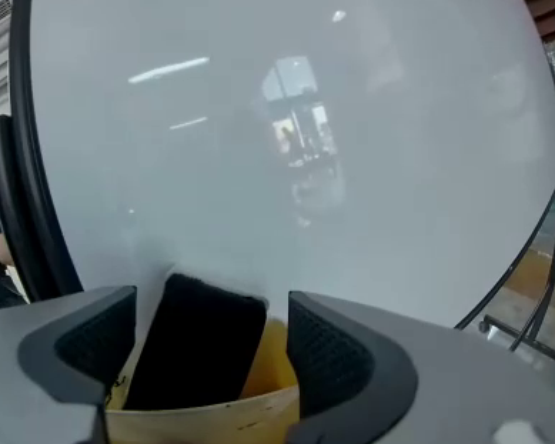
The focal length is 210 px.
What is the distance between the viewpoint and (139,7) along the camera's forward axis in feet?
0.234

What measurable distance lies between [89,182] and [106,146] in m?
0.023

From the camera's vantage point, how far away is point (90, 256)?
93mm

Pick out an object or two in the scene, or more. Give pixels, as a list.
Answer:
- whiteboard (293, 37)
- eraser (201, 366)

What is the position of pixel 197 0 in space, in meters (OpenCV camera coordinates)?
(-0.039, -0.136, 0.084)

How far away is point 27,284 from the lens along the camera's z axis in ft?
0.247

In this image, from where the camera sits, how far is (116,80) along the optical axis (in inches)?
3.10

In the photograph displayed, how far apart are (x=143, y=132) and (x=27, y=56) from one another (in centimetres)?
10.9

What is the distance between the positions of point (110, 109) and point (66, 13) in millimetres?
87

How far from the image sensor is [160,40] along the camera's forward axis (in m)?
0.082

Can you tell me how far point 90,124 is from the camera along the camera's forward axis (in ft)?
0.260

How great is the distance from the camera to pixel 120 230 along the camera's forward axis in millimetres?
98

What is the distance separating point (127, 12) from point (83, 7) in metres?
0.035

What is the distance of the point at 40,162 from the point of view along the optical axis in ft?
0.233

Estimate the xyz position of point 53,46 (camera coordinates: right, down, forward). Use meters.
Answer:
(-0.130, -0.107, 0.056)
